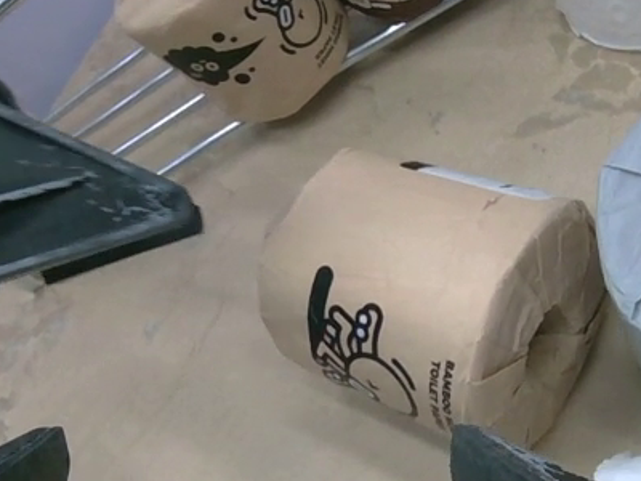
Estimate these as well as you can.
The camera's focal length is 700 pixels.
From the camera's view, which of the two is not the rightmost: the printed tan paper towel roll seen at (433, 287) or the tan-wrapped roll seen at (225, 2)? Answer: the tan-wrapped roll
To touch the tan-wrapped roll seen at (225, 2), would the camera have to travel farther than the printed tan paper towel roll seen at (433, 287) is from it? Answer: yes
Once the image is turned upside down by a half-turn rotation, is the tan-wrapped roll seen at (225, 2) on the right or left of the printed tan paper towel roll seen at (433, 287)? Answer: right
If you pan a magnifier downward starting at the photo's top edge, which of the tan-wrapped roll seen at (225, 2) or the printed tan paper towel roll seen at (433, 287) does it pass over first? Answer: the tan-wrapped roll
